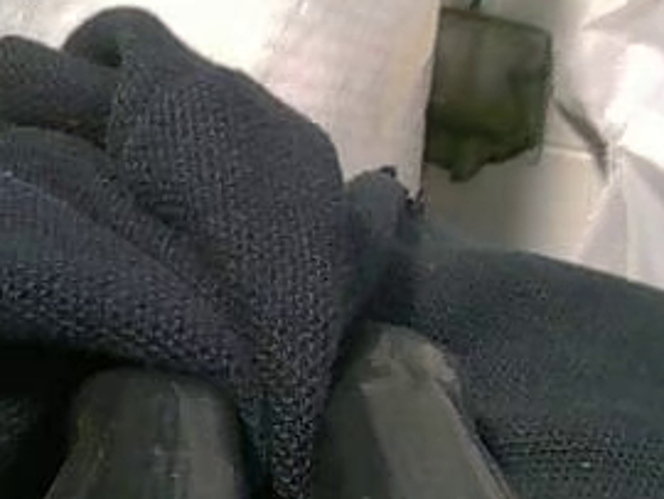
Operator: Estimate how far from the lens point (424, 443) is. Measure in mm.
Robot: Approx. 71 mm
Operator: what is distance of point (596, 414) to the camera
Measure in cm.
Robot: Approx. 10 cm
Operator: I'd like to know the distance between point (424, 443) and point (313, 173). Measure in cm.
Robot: Approx. 3 cm
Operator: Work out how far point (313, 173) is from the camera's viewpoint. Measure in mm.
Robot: Approx. 89 mm
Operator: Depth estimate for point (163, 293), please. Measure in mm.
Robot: Approx. 75 mm
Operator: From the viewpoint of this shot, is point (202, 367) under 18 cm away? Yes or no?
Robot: Yes
